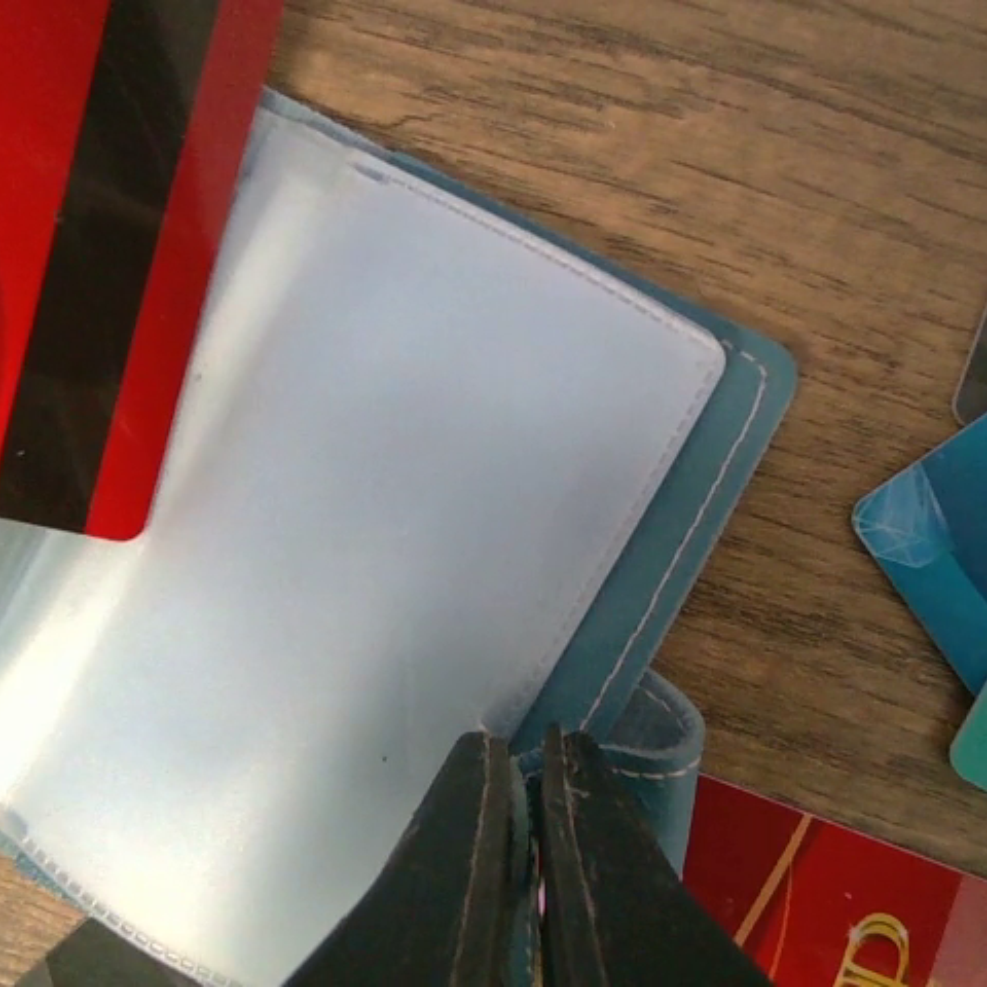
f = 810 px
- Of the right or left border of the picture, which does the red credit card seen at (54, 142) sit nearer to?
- Left.
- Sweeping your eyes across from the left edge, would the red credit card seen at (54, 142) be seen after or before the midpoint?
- Before.
